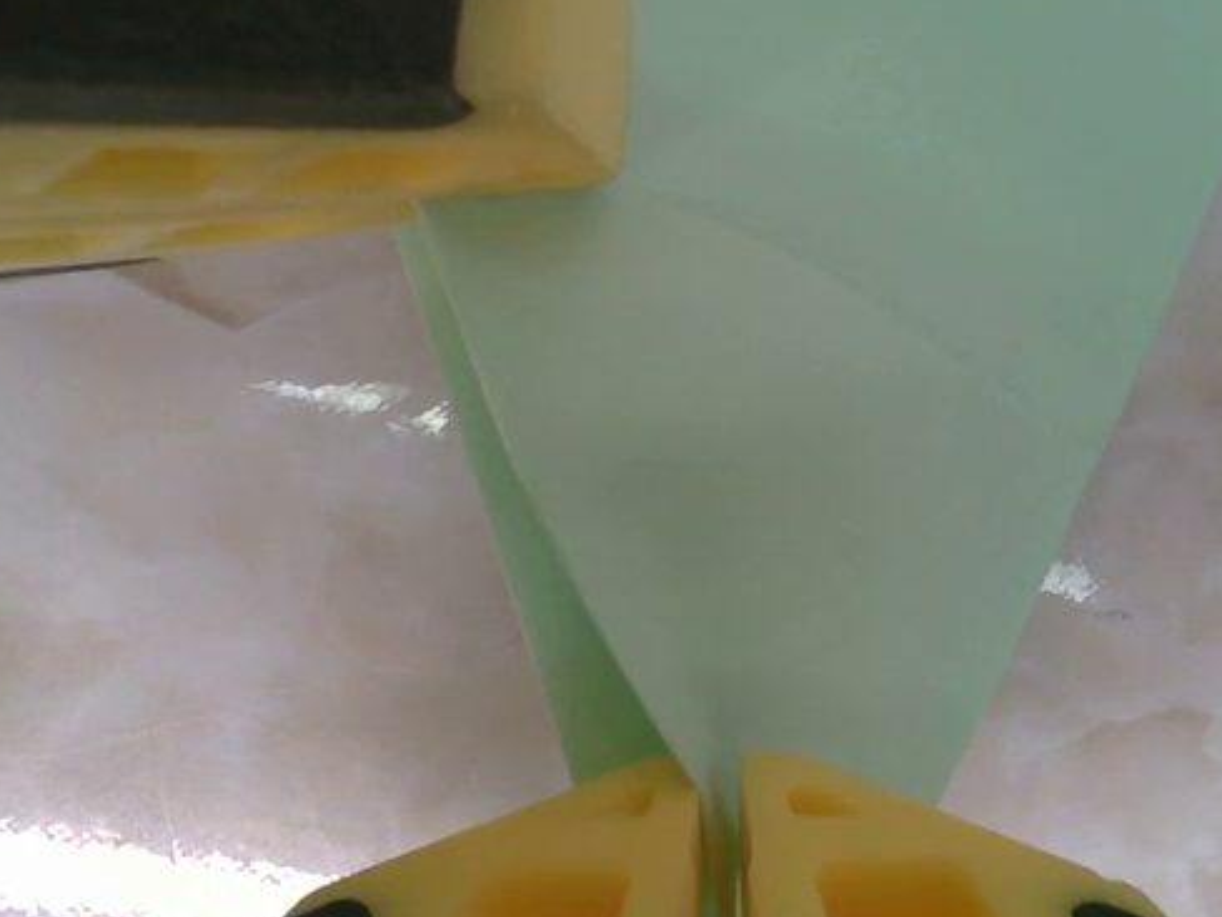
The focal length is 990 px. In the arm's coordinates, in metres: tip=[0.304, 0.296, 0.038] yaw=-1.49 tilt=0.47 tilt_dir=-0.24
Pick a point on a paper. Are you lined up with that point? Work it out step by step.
Paper: at (897, 271)
Where the gripper would land: (689, 709)
Error right in the picture ~ 0.027 m
Error up in the picture ~ 0.055 m
Picture right, in the arm's axes = (cos(yaw), sin(yaw)) = (cos(-1.49), sin(-1.49)) = (0.081, -0.997)
Picture up, in the arm's axes = (-sin(yaw), cos(yaw)) = (0.997, 0.081)
Move = error right * picture right + error up * picture up = 0.027 * (0.081, -0.997) + 0.055 * (0.997, 0.081) = (0.057, -0.022) m
New position = tip + move = (0.304, 0.296) + (0.057, -0.022) = (0.361, 0.274) m
Length of the move = sqrt(0.057**2 + (-0.022)**2) = 0.061 m
Lined up (within 0.02 m)? 0.061 >= 0.02, so no
